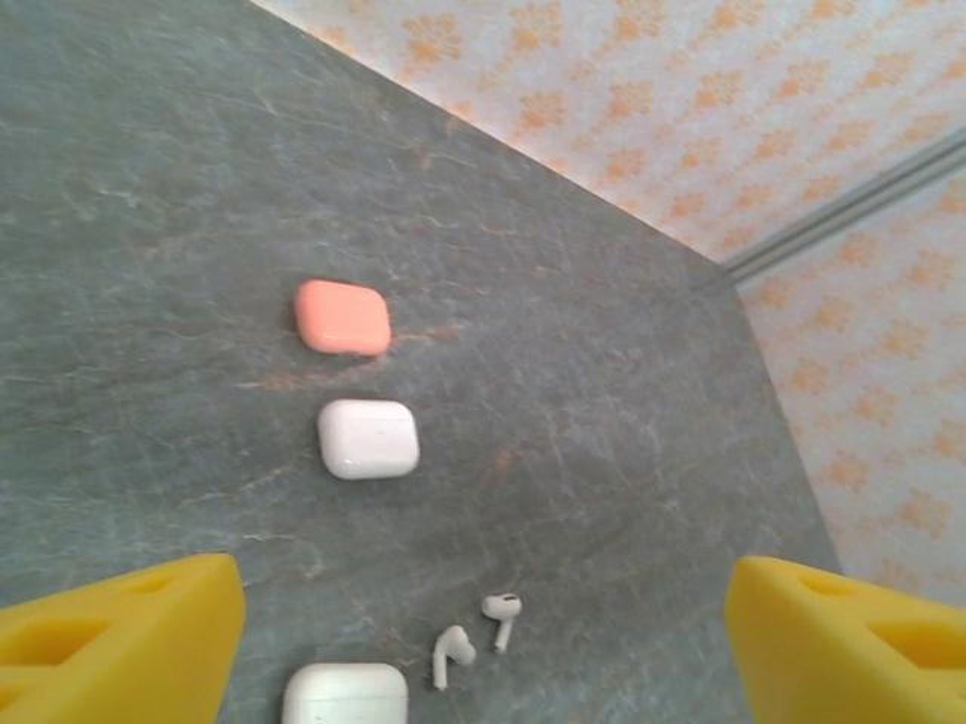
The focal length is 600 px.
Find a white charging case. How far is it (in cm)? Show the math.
Position in the image: (367, 436)
Edges: (320, 439), (417, 439)
Size in pixels = 417 - 320 = 97 px
Physical size ~ 5.7 cm
Depth = focal length * physical size / size in pixels = 600 * 5.7 / 97 = 35.3 cm
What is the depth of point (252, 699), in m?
0.256
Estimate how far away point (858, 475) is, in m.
0.780
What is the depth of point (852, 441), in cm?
79.4
